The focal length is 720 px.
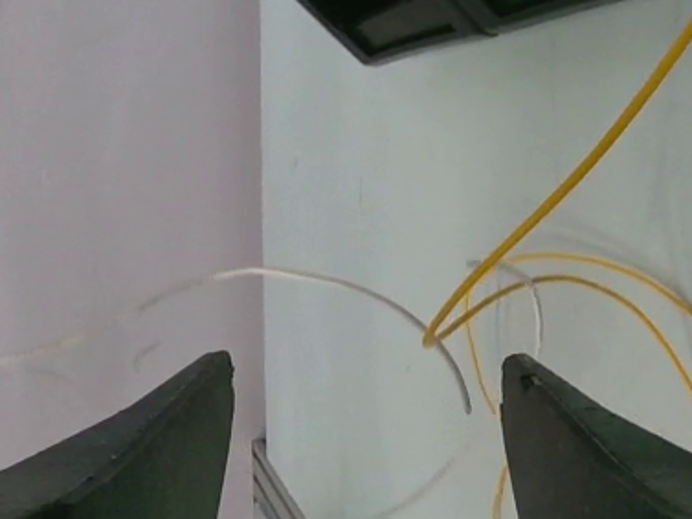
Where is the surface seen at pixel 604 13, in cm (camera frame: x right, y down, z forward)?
(9.6, -9.2, 26.5)

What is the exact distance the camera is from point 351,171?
50.5 cm

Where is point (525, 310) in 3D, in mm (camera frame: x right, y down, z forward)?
(81, 23, 322)

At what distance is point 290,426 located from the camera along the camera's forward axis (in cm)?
68.4

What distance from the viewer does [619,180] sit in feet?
0.861

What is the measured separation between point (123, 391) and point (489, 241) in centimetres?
52.4

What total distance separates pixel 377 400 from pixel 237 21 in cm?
42.6

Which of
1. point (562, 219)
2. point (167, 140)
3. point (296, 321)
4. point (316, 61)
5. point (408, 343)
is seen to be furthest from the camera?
point (167, 140)

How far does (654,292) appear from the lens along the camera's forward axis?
0.250 metres

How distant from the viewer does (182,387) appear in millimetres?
118

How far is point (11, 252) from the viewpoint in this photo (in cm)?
68.0

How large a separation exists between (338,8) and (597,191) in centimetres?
17.8

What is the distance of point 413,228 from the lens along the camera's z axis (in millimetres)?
419

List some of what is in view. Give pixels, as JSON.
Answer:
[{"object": "yellow cable", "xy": [602, 143]}]

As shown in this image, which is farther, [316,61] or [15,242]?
[15,242]

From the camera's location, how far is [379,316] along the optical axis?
475mm

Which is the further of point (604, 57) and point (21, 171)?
point (21, 171)

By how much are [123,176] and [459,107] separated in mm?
439
